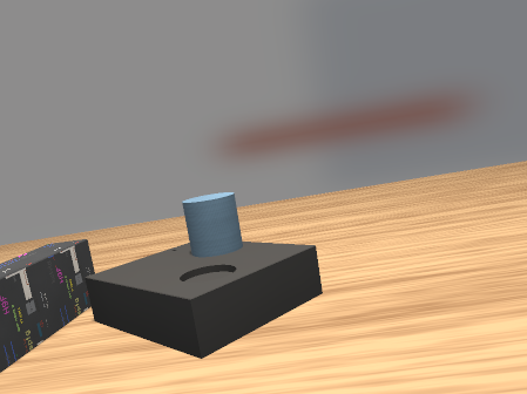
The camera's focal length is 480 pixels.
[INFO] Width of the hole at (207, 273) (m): 0.04
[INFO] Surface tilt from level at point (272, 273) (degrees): 90
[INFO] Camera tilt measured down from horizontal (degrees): 7
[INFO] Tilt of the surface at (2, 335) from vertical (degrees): 0
